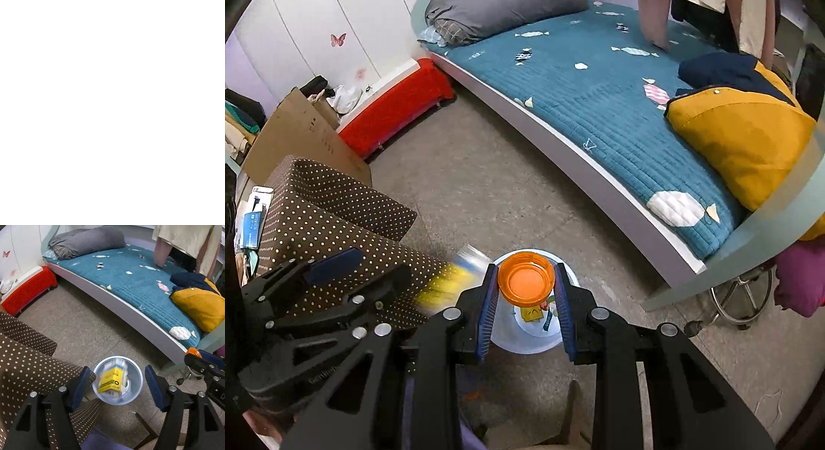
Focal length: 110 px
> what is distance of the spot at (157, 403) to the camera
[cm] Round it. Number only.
7
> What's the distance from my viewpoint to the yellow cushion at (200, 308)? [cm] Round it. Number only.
34
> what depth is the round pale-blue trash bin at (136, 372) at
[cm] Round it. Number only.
52
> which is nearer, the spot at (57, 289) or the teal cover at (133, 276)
teal cover at (133, 276)
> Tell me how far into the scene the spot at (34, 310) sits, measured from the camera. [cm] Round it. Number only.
103
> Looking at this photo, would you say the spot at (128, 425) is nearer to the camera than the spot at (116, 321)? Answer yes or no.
Yes
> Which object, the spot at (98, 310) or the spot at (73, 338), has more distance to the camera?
spot at (98, 310)
